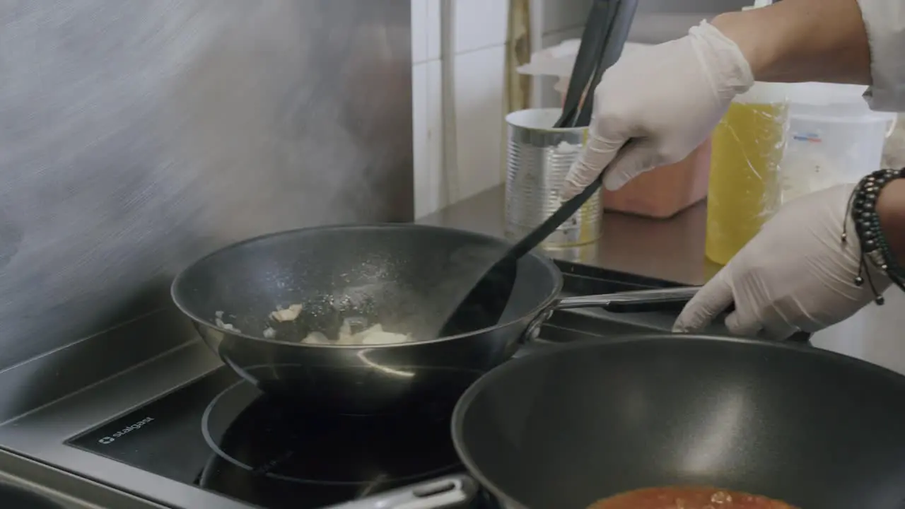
Q: camera-to-white plastic bucket at pixel <831, 138> minus camera-to-white latex glove at pixel <789, 274>, in meters? Answer in a sentence.
A: The white plastic bucket at pixel <831, 138> sits 0.23 m further back.
Q: camera-to-metal tin can at pixel <545, 179> minus camera-to-point at <112, 324>, in meters? Answer in a sentence.
A: The metal tin can at pixel <545, 179> sits 0.24 m further back.
Q: camera-to-black wok at pixel <378, 296> minus camera-to-point at <3, 363>, in meters? Answer in a sentence.
A: The black wok at pixel <378, 296> sits 0.16 m further back.
Q: camera-to-plastic jug of yellow oil at pixel <746, 170> minus camera-to-point at <616, 113>, in meters? Answer in a sentence.
A: The plastic jug of yellow oil at pixel <746, 170> sits 0.22 m further back.
